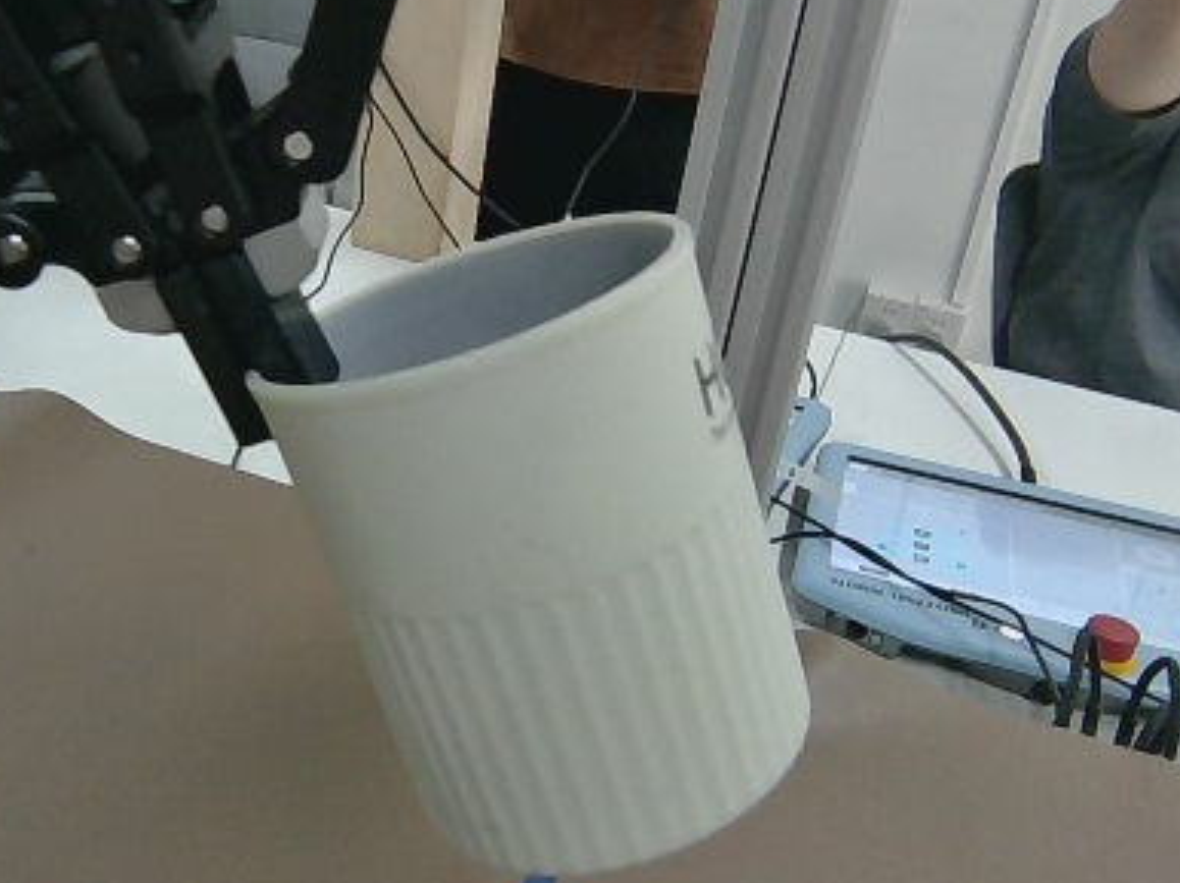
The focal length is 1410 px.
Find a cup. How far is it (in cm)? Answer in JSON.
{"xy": [518, 462], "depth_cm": 21.2}
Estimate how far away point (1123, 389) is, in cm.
140.1
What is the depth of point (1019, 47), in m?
2.276
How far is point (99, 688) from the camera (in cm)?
56.7
